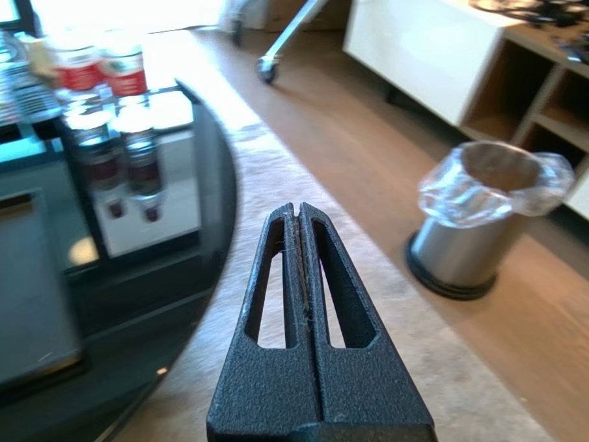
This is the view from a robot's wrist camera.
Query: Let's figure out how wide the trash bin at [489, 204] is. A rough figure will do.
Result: 0.23 meters
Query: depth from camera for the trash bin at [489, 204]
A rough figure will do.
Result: 0.79 meters
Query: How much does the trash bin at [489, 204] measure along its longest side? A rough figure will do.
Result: 0.37 meters
